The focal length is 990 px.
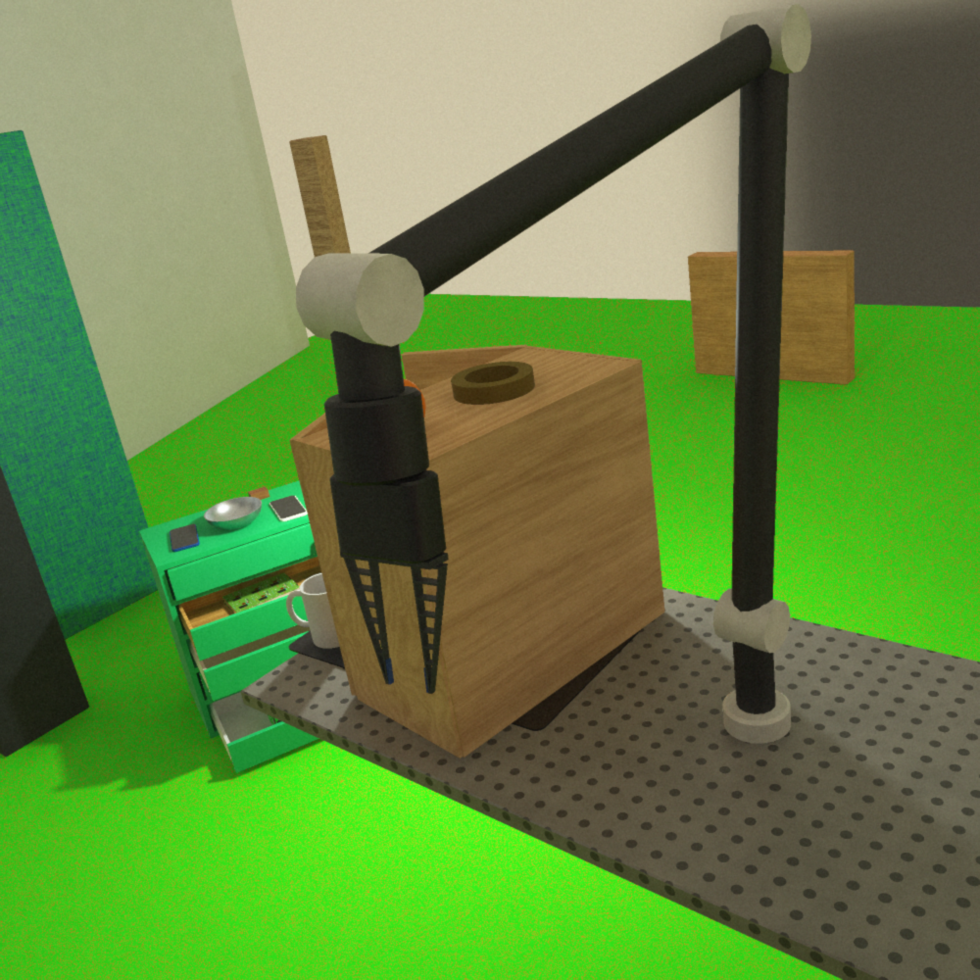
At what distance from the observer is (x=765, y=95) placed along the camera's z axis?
39.81 inches

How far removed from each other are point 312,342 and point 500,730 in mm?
5767

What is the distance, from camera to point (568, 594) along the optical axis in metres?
1.38

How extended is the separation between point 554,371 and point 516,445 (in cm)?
20.0

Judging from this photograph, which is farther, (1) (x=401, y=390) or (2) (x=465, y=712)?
(2) (x=465, y=712)

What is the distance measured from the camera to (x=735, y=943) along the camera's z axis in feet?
5.97

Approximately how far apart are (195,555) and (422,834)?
89.7 cm

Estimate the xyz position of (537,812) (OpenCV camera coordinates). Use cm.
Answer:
(5.7, 38.7, 118.6)

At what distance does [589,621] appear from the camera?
1.43m

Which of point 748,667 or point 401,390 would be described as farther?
point 748,667

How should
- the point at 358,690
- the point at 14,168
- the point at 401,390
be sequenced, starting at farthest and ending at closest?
the point at 14,168
the point at 358,690
the point at 401,390

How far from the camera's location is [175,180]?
5399mm

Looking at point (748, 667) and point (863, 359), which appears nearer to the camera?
point (748, 667)

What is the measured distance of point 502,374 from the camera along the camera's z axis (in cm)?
139.9

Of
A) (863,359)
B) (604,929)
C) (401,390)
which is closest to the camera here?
(401,390)

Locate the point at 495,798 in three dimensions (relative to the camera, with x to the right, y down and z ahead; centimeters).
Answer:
(0.7, 38.0, 122.1)

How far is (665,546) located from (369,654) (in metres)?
2.05

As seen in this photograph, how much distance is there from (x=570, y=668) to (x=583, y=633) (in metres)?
0.05

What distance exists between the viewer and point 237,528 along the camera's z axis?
2.59m

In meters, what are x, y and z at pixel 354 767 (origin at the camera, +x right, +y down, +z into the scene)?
(-0.337, 0.690, 2.458)

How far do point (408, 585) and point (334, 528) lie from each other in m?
0.15

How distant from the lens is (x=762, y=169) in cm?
103.3

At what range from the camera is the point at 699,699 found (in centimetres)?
134.1
